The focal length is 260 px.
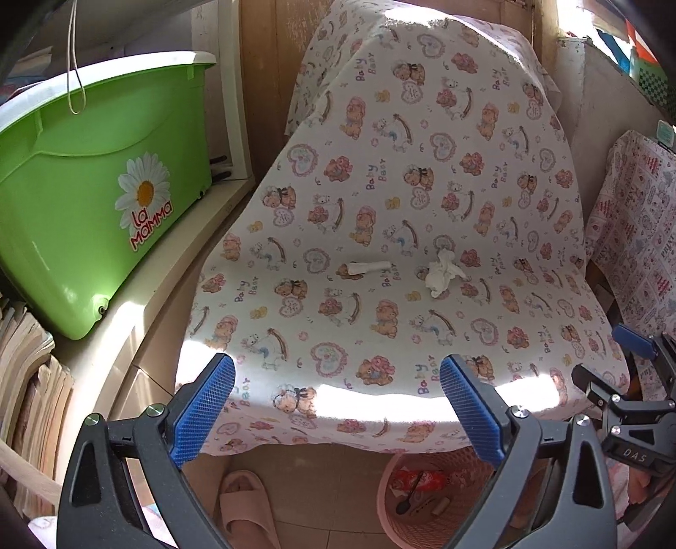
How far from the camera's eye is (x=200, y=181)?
40.6 centimetres

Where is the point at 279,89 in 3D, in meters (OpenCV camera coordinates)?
(-0.136, -0.462, 0.488)

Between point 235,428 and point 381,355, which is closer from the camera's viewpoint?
point 381,355

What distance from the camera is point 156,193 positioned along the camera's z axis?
0.288m

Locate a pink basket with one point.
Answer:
(426, 498)

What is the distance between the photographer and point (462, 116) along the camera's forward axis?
0.765 feet

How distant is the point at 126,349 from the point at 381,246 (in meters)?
0.329

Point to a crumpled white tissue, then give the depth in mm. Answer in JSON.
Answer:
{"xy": [442, 273], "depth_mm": 291}

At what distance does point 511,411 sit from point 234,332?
245 mm

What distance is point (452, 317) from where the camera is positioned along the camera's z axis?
261 millimetres

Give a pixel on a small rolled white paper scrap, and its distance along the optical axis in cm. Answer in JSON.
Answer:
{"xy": [365, 267], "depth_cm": 30.6}

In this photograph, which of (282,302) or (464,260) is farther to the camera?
(464,260)

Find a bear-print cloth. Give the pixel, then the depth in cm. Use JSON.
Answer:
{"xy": [380, 202], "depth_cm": 30.1}

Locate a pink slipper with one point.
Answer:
[244,502]

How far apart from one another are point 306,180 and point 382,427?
25.4cm

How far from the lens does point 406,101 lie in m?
0.236

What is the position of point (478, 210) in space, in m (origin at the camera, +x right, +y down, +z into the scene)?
(0.187, -0.094, 0.297)

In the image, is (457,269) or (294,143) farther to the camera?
(457,269)

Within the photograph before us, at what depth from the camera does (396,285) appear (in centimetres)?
29.5

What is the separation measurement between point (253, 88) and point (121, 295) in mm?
551

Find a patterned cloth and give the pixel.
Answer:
(634, 236)

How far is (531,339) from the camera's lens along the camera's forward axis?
23.1cm

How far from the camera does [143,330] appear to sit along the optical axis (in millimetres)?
238
